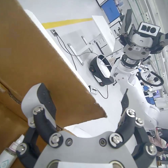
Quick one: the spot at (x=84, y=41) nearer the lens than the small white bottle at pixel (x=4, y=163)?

no

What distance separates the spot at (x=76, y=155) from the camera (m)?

0.049 m from the camera.

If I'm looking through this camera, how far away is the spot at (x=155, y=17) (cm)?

432.6 cm.

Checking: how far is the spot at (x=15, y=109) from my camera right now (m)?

Estimated at 0.213 m.

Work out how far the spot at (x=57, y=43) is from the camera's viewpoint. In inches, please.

Somewhere near 51.5 in.

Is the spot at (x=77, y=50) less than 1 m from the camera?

no

